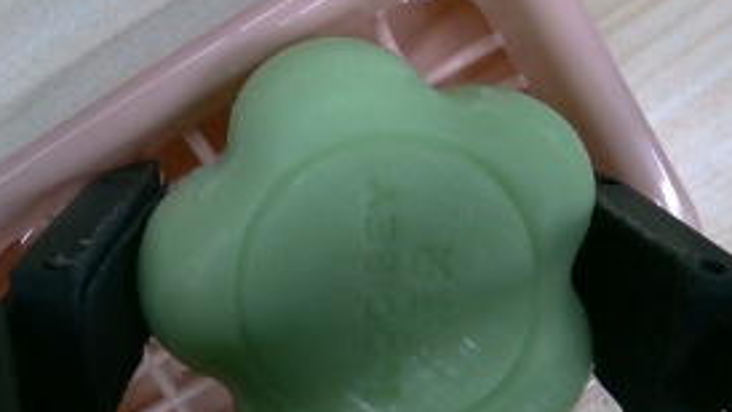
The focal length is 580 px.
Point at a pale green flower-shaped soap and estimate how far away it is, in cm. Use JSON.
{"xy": [359, 250], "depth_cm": 6.6}
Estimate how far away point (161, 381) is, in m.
0.110
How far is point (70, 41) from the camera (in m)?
0.118
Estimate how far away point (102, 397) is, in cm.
7.0
